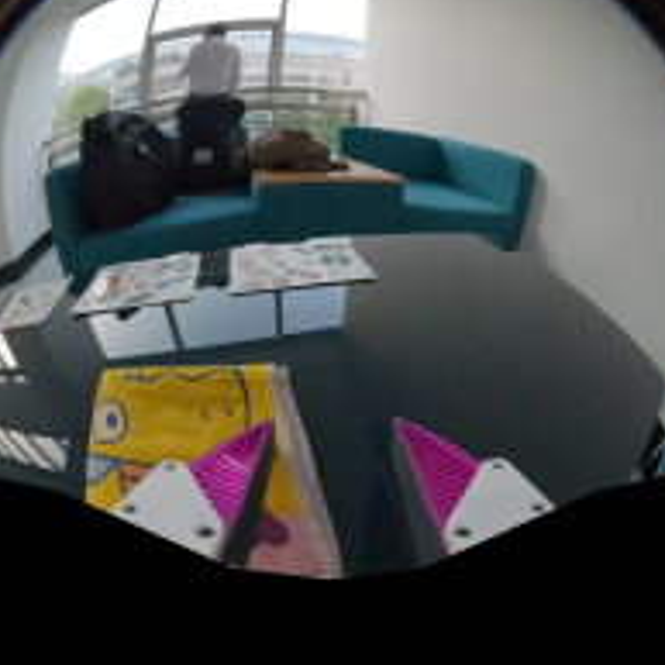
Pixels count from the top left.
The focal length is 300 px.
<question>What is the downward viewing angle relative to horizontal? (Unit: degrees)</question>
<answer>around 39°</answer>
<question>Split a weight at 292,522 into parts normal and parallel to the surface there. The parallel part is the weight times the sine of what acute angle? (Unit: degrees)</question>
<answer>around 12°</answer>
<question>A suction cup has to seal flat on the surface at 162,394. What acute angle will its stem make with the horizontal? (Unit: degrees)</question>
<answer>around 76°</answer>
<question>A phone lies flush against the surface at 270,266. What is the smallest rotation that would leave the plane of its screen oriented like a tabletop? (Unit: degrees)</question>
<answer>around 1°</answer>
